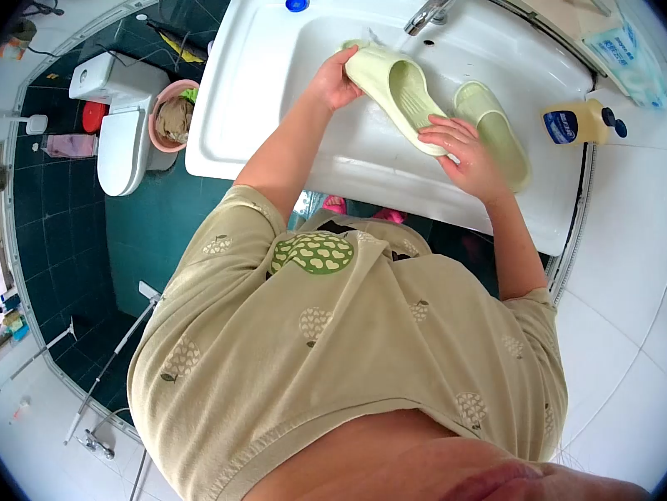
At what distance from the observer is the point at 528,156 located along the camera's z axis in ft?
1.233

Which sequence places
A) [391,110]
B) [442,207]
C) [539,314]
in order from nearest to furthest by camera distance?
[539,314]
[391,110]
[442,207]

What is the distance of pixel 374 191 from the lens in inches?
15.86

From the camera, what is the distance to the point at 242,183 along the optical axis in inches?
11.71

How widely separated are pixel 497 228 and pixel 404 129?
20.2 cm

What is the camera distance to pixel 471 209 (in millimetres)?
396

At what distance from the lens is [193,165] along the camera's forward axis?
0.395 meters

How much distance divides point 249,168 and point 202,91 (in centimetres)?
22.5

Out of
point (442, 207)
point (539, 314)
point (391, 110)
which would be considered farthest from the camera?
point (442, 207)

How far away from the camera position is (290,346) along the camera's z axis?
0.156 m

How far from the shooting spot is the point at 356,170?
40.2 centimetres

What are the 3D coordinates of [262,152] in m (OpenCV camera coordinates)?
(-0.094, -0.130, 0.316)

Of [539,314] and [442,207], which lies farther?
[442,207]

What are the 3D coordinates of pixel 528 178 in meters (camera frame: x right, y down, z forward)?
(0.386, -0.144, 0.386)

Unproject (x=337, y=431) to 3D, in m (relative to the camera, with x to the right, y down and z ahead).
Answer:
(0.002, 0.101, 0.119)

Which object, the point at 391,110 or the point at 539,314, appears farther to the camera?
the point at 391,110

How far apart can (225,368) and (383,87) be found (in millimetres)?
384

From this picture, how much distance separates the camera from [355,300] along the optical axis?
205 mm

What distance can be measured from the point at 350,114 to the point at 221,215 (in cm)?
37.7

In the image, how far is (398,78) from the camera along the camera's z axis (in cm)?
35.8

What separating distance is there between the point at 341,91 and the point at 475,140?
0.222 metres

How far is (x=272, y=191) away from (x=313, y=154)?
94 millimetres
